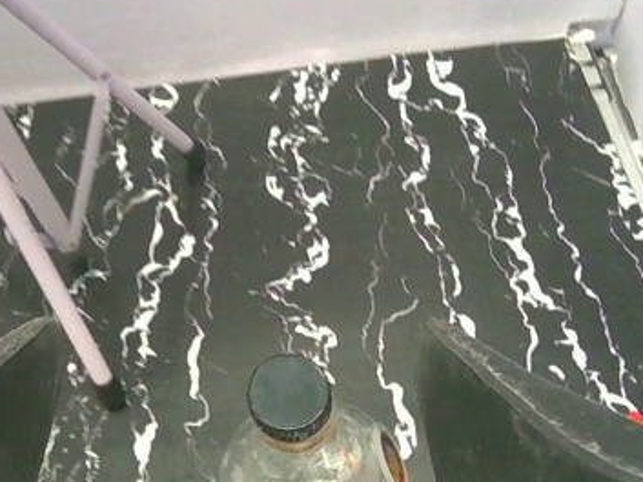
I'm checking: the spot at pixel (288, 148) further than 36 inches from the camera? no
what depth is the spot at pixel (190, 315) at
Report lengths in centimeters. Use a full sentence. Relative to the camera, the spot at pixel (190, 315) sits at a depth of 53.7 centimeters.
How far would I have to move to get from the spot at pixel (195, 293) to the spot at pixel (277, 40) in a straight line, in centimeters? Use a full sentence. The estimated distance from the spot at pixel (277, 40) to the spot at pixel (195, 293) is 25.7 centimeters.
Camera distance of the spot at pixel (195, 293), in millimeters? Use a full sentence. Seen from the camera, the spot at pixel (195, 293) lies at a depth of 547 millimeters.
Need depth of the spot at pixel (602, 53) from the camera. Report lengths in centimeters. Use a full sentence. In camera coordinates, the spot at pixel (602, 53) has a depth of 66.4 centimeters.
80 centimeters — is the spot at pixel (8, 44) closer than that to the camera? yes
